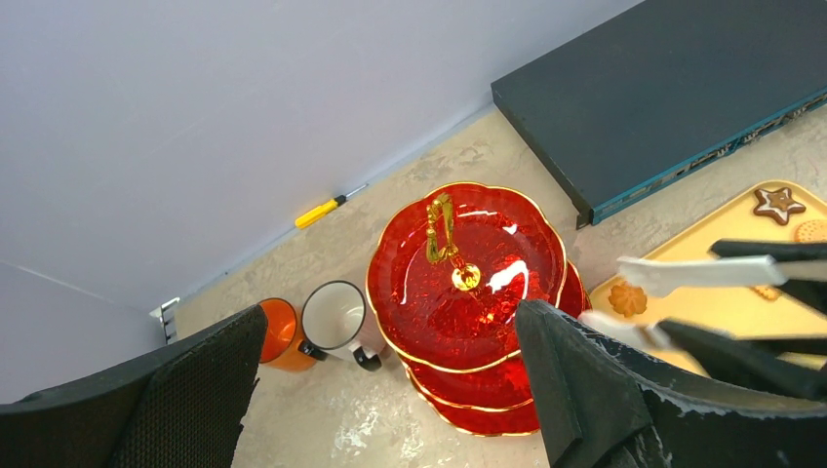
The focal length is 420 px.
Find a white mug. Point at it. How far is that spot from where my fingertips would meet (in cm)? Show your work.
Where the fingertips would meet: at (397, 309), depth ≈ 14.8 cm
White mug: at (339, 326), depth ≈ 55.6 cm
Forward = object depth − fingertip depth = 55.6 − 14.8 = 40.8 cm
Right of the fingertips ≈ -9.8 cm
Down from the fingertips ≈ 9.2 cm
Total distance = √(forward² + right² + down²) = √(40.8² + (-9.8)² + 9.2²) = 43.0 cm
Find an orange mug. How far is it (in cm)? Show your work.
Position in the image: (283, 356)
Edges: (287, 301), (288, 370)
Apparent span = √((288 − 287)² + (370 − 301)²) = 69 px
Real span ≈ 9.1 cm
Depth = focal length × real span / apparent span = 420 × 9.1 / 69 = 55.4 cm
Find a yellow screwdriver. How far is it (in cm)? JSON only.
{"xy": [314, 214], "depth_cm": 72.3}
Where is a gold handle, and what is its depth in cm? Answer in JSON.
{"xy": [466, 275], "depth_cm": 34.2}
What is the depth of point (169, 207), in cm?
61.2
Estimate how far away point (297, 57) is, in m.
0.544
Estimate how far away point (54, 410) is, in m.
0.060
